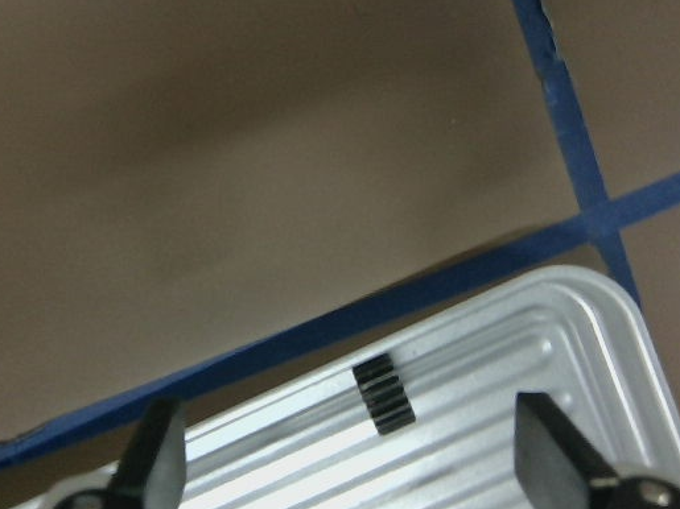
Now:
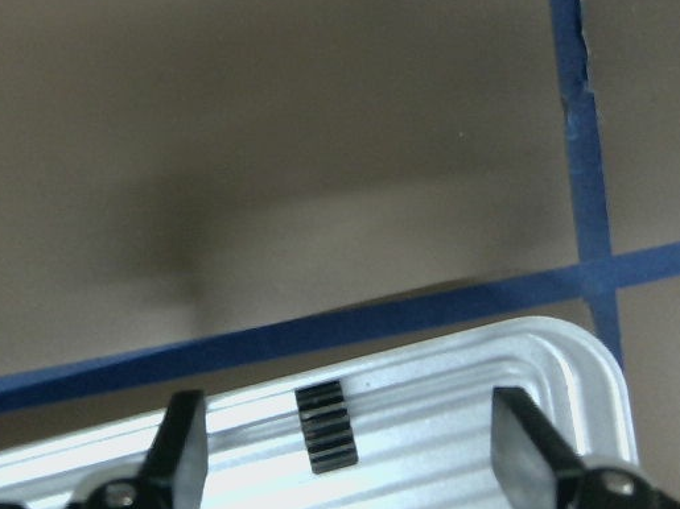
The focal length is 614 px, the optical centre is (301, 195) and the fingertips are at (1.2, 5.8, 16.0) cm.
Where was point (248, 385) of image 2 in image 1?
[310, 371]
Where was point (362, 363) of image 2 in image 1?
[404, 334]
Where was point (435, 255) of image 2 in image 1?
[451, 229]
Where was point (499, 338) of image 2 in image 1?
[522, 291]
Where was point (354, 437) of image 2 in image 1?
[410, 400]
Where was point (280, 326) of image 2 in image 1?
[329, 315]
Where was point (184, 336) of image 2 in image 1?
[248, 339]
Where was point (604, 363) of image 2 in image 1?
[618, 298]
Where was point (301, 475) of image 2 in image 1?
[369, 439]
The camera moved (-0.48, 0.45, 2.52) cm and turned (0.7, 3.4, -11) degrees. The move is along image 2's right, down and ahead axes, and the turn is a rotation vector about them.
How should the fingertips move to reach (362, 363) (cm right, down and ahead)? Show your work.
In image 1: (404, 334)
Lens distortion: small
Corrected for the turn = (404, 334) rotated by (-0.7, -3.4, 11) degrees = (338, 354)
Parallax in x = 338 - 362 = -24 px
Pixels from centre = 338 - 301 = 37 px
Depth = (focal length * move right - pixels from centre * move ahead) / parallax = (614 * (-0.48) - 37 * 2.52) / (-24) = (-294.72 - 93.24) / (-24) = -387.96 / (-24) = 16.2 cm
Right of the camera = (x - centre x) * depth / focal length = (362 - 301) * 16.2 / 614 = 1.6 cm
Down from the camera = (y - centre y) * depth / focal length = (363 - 195) * 16.2 / 614 = 4.4 cm
Offset = (right, down, depth) - fingertips = (1.6, 4.4, 16.2) - (1.2, 5.8, 16.0) = (0.4, -1.4, 0.2) cm
If I closed now, would that point be between the fingertips? maybe
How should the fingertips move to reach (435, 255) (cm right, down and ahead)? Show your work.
In image 1: (451, 229)
Lens distortion: small
Corrected for the turn = (451, 229) rotated by (-0.7, -3.4, 11) degrees = (403, 260)
Parallax in x = 403 - 435 = -32 px
Pixels from centre = 403 - 301 = 102 px
Depth = (focal length * move right - pixels from centre * move ahead) / parallax = (614 * (-0.48) - 102 * 2.52) / (-32) = (-294.72 - 257.04) / (-32) = -551.76 / (-32) = 17.2 cm
Right of the camera = (x - centre x) * depth / focal length = (435 - 301) * 17.2 / 614 = 3.8 cm
Down from the camera = (y - centre y) * depth / focal length = (255 - 195) * 17.2 / 614 = 1.7 cm
Offset = (right, down, depth) - fingertips = (3.8, 1.7, 17.2) - (1.2, 5.8, 16.0) = (2.6, -4.1, 1.2) cm
If I closed now, would that point be between the fingertips? no
